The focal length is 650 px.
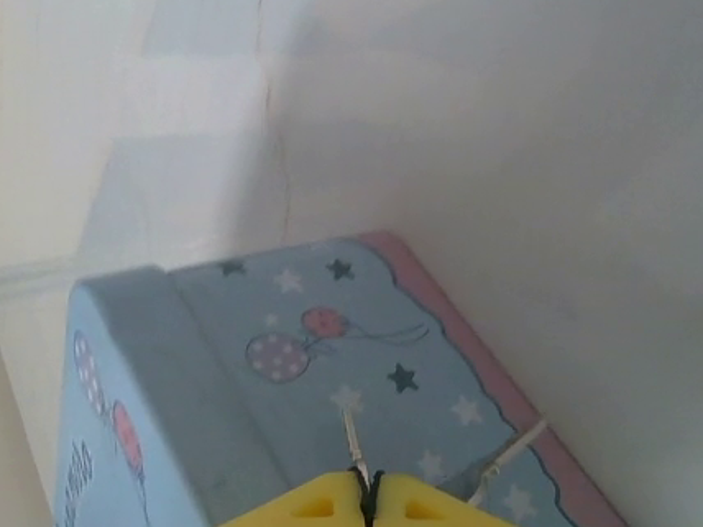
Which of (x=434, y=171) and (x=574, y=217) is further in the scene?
(x=434, y=171)

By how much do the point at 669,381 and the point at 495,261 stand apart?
4.3 centimetres

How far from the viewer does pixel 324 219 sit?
18.8cm

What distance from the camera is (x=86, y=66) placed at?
32.5 cm

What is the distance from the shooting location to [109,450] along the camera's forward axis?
0.409 ft

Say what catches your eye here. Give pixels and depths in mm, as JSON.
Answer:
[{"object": "key", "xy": [353, 439], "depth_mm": 109}]

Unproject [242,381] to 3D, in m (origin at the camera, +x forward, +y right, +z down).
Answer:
(0.114, -0.019, 0.021)

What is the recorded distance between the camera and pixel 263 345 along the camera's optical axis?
0.121m

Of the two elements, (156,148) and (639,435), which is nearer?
(639,435)

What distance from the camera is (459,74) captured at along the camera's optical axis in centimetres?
13.9

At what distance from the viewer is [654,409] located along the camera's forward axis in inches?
4.58

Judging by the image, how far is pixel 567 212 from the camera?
12.4 centimetres

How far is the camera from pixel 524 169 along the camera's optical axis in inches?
5.11

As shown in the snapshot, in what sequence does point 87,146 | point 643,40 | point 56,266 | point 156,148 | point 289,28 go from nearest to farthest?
point 643,40, point 289,28, point 156,148, point 87,146, point 56,266

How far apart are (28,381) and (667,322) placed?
0.638 meters

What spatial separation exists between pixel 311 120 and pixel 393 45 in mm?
39

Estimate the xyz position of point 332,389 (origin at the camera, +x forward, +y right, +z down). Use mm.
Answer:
(118, -3, 23)

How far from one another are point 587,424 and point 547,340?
0.018m
